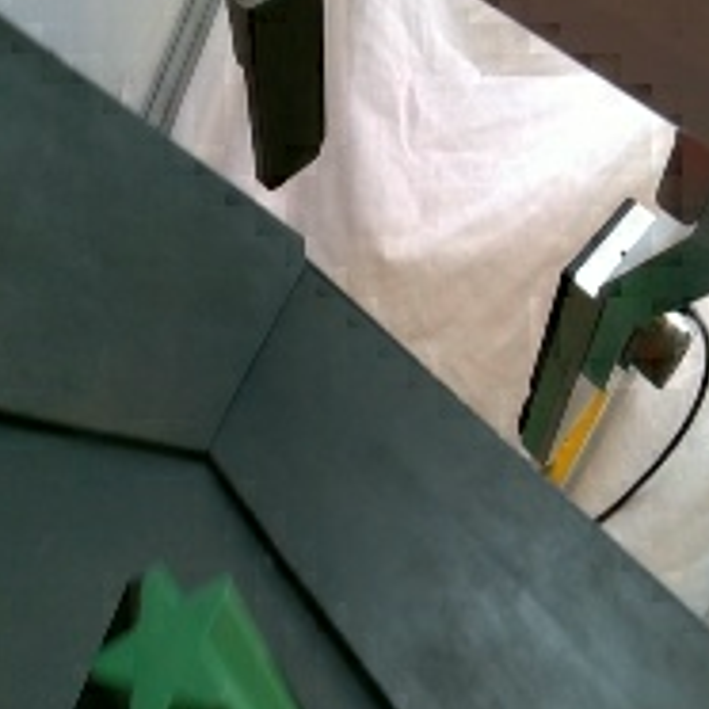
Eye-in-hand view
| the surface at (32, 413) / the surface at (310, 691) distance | 22.5 centimetres |
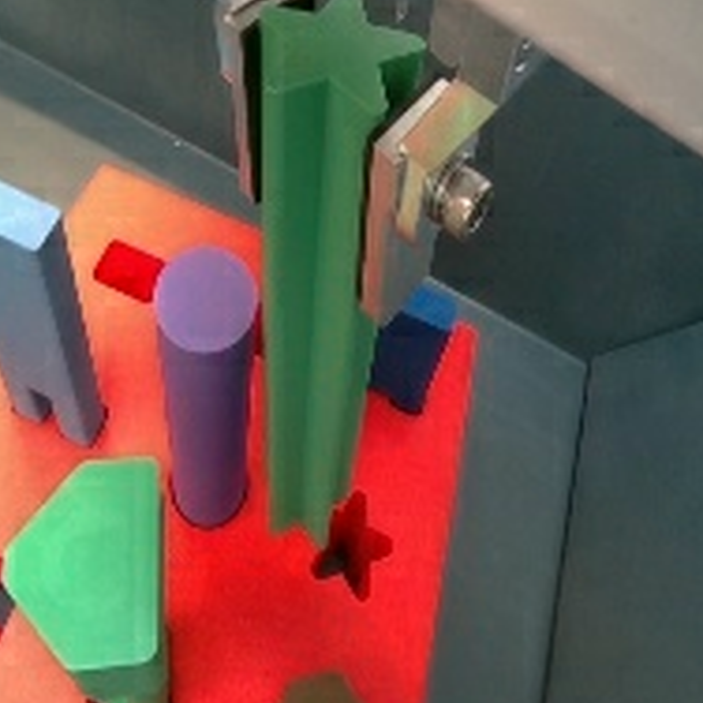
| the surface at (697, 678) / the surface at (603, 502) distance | 8.4 centimetres |
